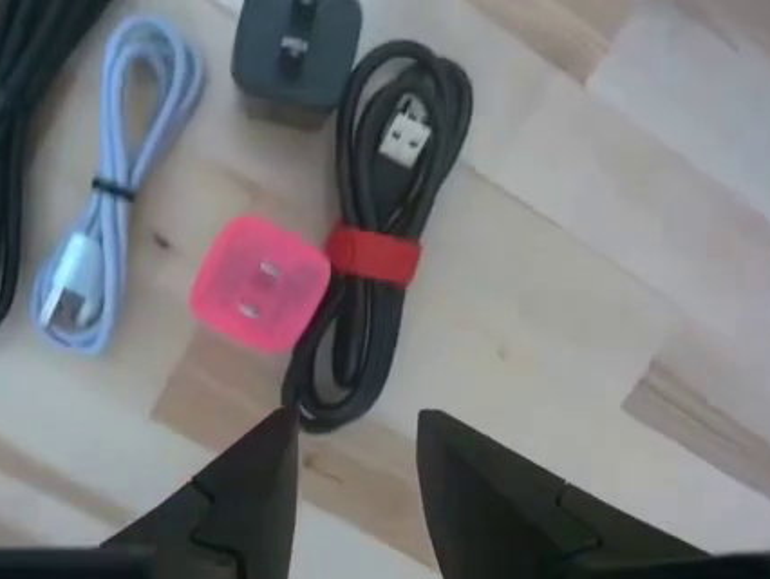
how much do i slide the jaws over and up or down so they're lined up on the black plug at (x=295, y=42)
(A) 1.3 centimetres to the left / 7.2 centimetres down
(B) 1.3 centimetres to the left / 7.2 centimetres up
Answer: B
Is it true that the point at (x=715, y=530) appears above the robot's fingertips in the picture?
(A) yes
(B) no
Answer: B
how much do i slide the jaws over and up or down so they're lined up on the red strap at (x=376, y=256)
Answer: 1.1 centimetres to the right / 1.3 centimetres up
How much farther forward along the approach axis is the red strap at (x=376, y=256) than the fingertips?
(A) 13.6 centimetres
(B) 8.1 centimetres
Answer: B
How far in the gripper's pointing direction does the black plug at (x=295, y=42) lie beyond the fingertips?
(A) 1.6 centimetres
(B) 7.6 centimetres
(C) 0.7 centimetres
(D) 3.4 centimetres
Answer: B
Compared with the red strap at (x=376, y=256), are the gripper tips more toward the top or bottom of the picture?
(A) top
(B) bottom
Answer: B
